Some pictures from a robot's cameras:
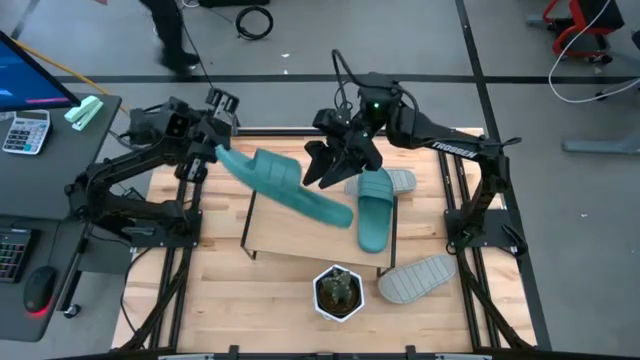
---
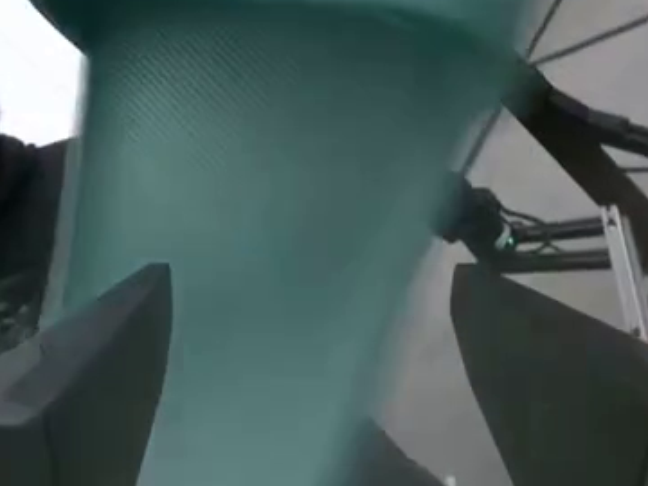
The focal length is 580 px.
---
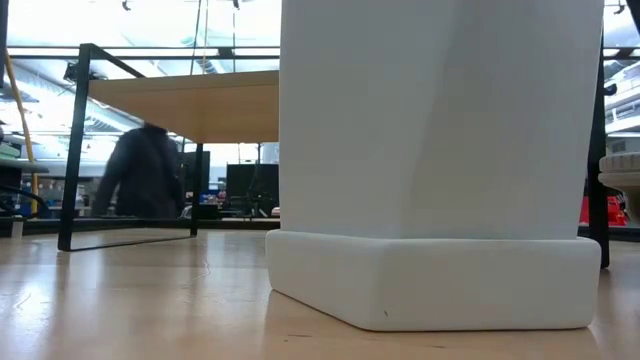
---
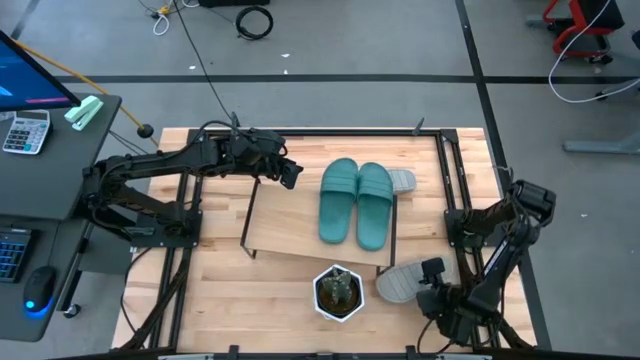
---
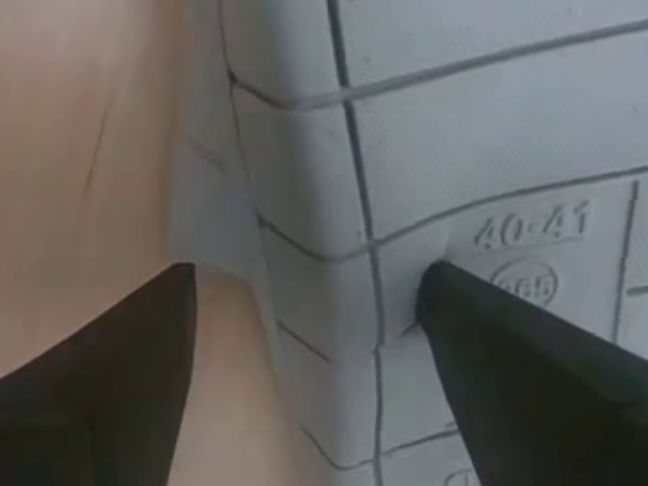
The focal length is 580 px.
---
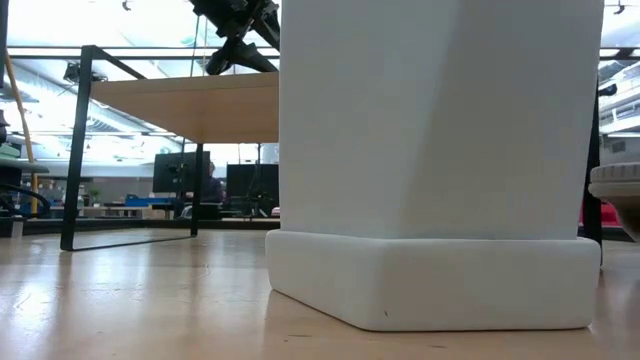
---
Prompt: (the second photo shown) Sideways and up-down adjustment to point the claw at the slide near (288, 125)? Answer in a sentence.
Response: Lining up the fingers on the slide near (288, 125) means moving them 0.5 cm to the left and 1.9 cm up.

